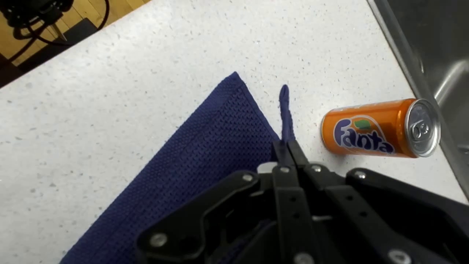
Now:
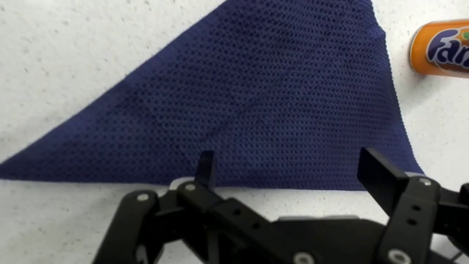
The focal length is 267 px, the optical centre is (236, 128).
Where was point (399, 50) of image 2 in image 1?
[313, 140]
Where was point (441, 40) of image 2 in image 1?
[341, 129]
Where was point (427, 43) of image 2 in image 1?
[332, 132]
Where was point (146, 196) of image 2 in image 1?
on the gripper
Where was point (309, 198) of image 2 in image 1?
out of view
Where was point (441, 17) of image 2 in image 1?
[338, 102]
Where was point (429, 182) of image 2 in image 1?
on the gripper
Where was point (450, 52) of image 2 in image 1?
[351, 139]
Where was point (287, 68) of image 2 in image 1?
hidden
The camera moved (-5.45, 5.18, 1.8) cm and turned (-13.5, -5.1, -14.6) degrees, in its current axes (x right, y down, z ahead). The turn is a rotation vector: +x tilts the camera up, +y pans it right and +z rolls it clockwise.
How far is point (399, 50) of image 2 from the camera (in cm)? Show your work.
In image 1: (313, 140)
Lens distortion: small
With the camera's turn undone = (313, 140) rotated by (13.5, 5.1, 14.6) degrees = (342, 100)
Parallax in x = 342 − 399 = -57 px
Pixels from centre = 342 − 236 = 106 px
Depth = (focal length × move right − pixels from centre × move ahead) ÷ parallax = (267 × (-5.45) − 106 × 1.8) ÷ (-57) = (-1455.15 − 190.8) ÷ (-57) = -1645.95 ÷ (-57) = 28.9 cm
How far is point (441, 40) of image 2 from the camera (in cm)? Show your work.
In image 1: (341, 129)
Lens distortion: small
With the camera's turn undone = (341, 129) rotated by (13.5, 5.1, 14.6) degrees = (376, 96)
Parallax in x = 376 − 441 = -65 px
Pixels from centre = 376 − 236 = 140 px
Depth = (focal length × move right − pixels from centre × move ahead) ÷ parallax = (267 × (-5.45) − 140 × 1.8) ÷ (-65) = (-1455.15 − 252) ÷ (-65) = -1707.15 ÷ (-65) = 26.3 cm
